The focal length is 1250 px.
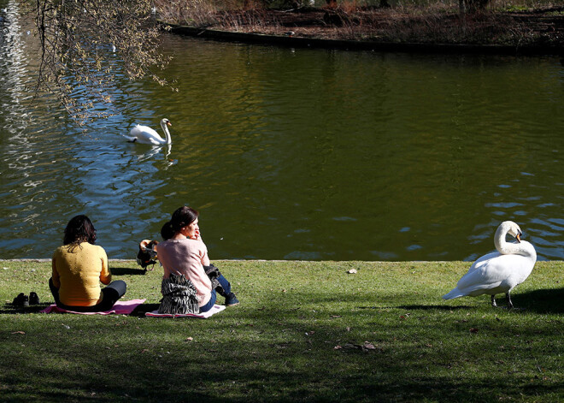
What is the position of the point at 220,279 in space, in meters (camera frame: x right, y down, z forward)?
(-0.76, 0.96, 15.46)

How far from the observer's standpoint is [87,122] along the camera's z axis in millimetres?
41469

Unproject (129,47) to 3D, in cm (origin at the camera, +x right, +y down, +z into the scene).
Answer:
(-306, -308, 2500)

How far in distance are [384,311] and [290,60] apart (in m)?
53.1

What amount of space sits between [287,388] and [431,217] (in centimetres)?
1780

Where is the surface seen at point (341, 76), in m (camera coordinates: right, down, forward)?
(2.73, -5.73, 57.25)

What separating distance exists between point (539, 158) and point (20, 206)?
1421cm

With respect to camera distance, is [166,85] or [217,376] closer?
[217,376]

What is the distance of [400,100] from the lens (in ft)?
155

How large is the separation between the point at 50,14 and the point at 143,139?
15428mm

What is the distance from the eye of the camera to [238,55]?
70.9 meters

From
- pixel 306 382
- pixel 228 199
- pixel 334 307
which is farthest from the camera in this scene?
pixel 228 199

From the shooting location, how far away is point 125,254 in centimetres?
2494

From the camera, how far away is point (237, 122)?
43406 millimetres

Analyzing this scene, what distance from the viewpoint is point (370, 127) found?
4087cm

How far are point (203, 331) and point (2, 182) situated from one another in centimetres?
2095

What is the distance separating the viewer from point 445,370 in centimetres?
1102

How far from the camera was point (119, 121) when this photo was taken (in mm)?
44812

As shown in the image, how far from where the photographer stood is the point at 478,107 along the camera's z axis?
147ft

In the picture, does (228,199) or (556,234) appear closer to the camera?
(556,234)

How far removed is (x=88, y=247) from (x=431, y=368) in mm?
4674

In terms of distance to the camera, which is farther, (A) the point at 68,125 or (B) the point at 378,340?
(A) the point at 68,125

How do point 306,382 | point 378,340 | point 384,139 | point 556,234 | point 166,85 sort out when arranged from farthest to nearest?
point 166,85, point 384,139, point 556,234, point 378,340, point 306,382
